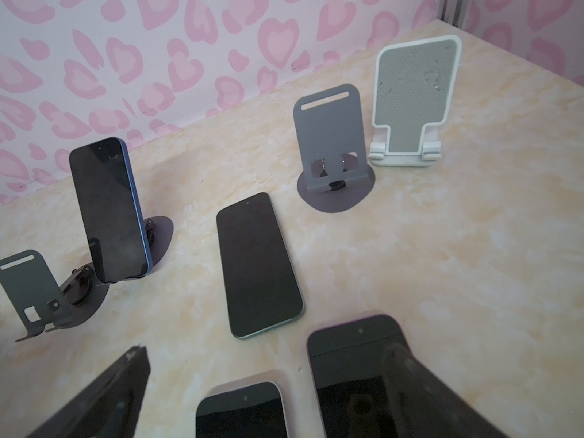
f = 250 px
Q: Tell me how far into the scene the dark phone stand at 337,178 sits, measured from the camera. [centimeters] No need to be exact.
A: 24 centimeters
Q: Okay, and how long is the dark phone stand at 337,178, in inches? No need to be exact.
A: 4 inches
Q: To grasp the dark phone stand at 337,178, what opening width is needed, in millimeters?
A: 58 millimeters
